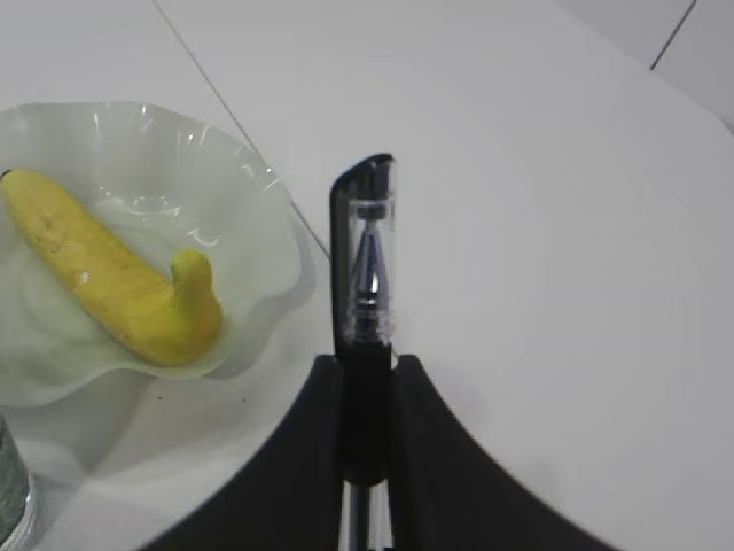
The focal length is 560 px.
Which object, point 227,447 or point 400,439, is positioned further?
point 227,447

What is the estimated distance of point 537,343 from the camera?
1.294 feet

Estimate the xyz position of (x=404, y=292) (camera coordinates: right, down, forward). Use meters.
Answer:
(0.025, 0.027, 0.400)

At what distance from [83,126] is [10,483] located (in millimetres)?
239

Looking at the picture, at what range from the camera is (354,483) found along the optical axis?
0.116 metres

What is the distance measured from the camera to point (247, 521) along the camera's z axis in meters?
0.063

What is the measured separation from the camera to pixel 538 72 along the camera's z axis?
0.698m

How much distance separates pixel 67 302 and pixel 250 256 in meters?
0.106

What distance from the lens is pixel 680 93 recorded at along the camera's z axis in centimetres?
74.5

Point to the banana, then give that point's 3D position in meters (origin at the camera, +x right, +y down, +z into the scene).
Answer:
[116,270], at (-0.138, 0.009, 0.309)

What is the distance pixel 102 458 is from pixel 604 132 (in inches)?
22.69

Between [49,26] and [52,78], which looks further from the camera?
[49,26]

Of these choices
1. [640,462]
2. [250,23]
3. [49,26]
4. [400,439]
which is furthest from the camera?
[250,23]

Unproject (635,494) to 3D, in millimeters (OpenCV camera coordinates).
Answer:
(155, 140, 331)

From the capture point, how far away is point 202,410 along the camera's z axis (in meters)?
0.309

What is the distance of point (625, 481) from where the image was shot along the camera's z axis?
1.101ft

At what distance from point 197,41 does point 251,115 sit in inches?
5.17

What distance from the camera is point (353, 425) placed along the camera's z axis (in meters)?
0.113
